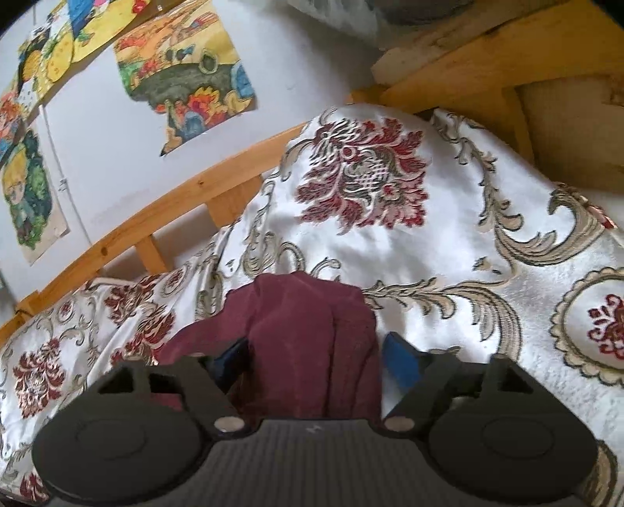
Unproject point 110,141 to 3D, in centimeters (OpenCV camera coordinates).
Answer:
(-47.9, -30.4, 50.1)

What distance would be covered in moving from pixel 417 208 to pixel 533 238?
0.118 m

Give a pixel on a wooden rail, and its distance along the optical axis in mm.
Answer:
(156,211), 507 mm

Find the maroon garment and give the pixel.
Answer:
(312,343)

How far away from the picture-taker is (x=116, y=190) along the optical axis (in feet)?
1.788

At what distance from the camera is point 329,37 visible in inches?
18.30

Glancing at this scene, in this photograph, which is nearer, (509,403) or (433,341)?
(509,403)

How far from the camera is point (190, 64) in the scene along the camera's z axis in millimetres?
460

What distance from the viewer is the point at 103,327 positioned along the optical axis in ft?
1.539

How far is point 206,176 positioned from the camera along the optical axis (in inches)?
19.38

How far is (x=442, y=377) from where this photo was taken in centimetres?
7.3

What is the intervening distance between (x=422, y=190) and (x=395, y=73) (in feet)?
0.935

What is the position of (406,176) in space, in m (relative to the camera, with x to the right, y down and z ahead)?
(0.089, -0.093, 0.265)

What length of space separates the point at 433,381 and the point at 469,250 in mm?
145

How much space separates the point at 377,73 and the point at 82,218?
0.757 metres

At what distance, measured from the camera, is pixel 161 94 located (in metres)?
0.479

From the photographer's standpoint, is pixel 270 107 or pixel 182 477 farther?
pixel 270 107

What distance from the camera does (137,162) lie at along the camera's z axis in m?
0.529

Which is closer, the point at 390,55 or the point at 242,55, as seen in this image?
the point at 390,55
